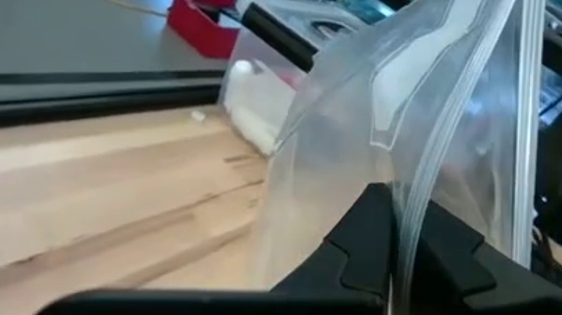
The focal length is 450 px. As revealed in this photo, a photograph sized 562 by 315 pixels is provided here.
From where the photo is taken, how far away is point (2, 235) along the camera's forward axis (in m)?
0.364

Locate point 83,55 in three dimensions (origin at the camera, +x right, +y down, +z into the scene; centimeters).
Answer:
(-97.5, -51.2, 232.2)

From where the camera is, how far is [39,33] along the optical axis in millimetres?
2296

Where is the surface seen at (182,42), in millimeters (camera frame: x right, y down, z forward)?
(-643, -765, 2996)

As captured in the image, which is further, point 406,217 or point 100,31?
point 100,31

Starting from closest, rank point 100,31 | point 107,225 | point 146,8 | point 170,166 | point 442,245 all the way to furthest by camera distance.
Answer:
point 442,245, point 107,225, point 170,166, point 100,31, point 146,8

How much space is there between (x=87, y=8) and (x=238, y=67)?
8.402 ft

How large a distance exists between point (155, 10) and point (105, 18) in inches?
20.67

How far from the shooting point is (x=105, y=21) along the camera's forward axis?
107.64 inches

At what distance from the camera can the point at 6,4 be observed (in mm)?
2376

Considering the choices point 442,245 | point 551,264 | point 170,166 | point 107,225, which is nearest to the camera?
point 442,245

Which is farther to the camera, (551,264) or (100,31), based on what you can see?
(100,31)

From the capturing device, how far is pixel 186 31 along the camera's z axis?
3.051 metres

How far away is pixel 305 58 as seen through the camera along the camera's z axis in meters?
0.485

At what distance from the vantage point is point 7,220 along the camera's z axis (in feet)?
1.233

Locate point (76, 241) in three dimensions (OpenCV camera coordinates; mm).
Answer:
(-163, 67, 387)

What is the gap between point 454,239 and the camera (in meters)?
0.071

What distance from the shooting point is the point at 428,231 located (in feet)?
0.247

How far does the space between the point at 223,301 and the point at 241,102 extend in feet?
1.852

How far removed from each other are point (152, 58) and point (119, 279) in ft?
7.953

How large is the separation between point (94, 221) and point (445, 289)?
39.2 cm

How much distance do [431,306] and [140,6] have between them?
339.5cm

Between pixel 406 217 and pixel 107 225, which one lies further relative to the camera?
pixel 107 225
